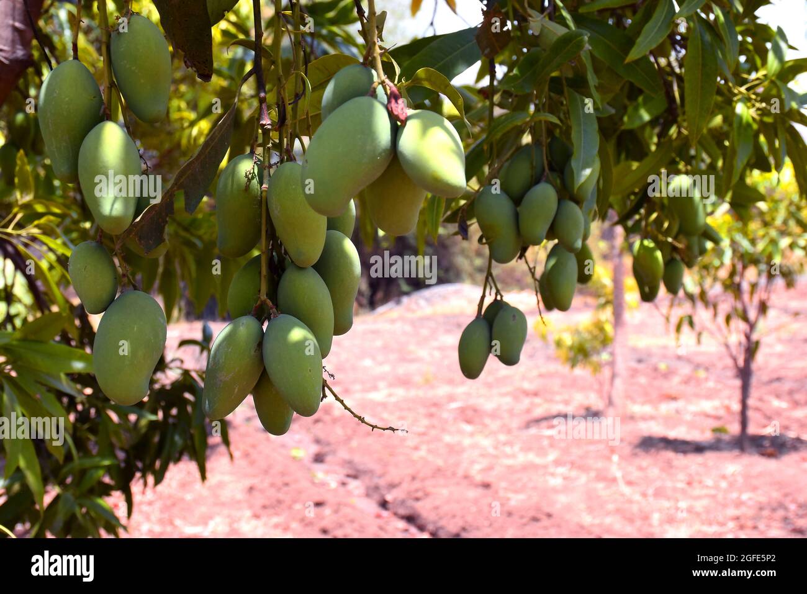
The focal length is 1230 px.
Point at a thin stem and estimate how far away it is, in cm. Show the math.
Location: (352, 413)
Opposite edges: (322, 388), (405, 432)
Apparent size = √((405 - 322)² + (432 - 388)²) = 94 px
True size ≈ 8.4 cm
Distance from the camera = focal length · true size / apparent size = 1230 · 8.4 / 94 = 109.9 cm
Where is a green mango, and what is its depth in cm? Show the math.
Location: (67, 115)
Opposite edges: (63, 180), (72, 59)
Apparent size = √((72 - 63)² + (180 - 59)²) = 121 px
True size ≈ 10.5 cm
Distance from the camera = focal length · true size / apparent size = 1230 · 10.5 / 121 = 106.7 cm
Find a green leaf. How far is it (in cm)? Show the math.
Location: (698, 80)
Opposite edges: (693, 144), (696, 18)
Apparent size = √((696 - 693)² + (144 - 18)²) = 126 px
True size ≈ 16.8 cm
Distance from the camera = focal length · true size / apparent size = 1230 · 16.8 / 126 = 164.0 cm
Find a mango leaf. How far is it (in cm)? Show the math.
Location: (186, 182)
Opposite edges: (139, 244), (251, 70)
Apparent size = √((251 - 139)² + (244 - 70)²) = 207 px
True size ≈ 18.3 cm
Distance from the camera = focal length · true size / apparent size = 1230 · 18.3 / 207 = 108.7 cm
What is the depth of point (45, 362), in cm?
205.4
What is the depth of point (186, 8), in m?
1.14
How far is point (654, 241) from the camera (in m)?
2.11
